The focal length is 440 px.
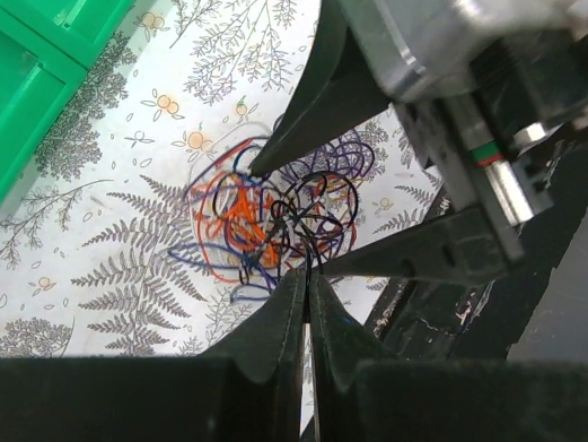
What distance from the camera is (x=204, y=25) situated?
1.122 ft

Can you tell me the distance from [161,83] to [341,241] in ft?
0.616

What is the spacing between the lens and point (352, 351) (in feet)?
0.264

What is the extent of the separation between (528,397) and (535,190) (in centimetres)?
11.9

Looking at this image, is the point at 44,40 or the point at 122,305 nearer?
the point at 44,40

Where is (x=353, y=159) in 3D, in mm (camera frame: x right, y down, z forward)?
(50, -50, 367)

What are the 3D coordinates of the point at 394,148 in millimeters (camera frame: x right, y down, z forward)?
(85, -61, 372)

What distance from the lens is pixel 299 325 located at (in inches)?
3.79

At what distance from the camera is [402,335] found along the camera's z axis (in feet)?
1.287

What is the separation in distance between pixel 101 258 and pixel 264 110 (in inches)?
6.71

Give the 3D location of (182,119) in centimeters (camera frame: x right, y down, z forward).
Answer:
(-8.6, -7.8, 34.5)

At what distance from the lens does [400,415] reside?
0.031m

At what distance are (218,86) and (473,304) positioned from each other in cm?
29.1

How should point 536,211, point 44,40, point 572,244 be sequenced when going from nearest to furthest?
point 536,211 → point 44,40 → point 572,244

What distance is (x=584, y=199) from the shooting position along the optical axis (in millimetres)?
404

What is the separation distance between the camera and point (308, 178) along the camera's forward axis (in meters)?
0.363

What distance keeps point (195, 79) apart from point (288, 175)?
102 mm

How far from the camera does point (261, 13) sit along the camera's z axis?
347 millimetres

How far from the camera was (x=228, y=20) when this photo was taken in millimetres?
344

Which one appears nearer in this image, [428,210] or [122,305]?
[122,305]

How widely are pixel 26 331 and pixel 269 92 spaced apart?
10.28 inches

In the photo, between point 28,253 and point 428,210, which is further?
point 428,210

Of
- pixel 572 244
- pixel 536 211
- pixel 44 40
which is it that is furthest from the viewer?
pixel 572 244
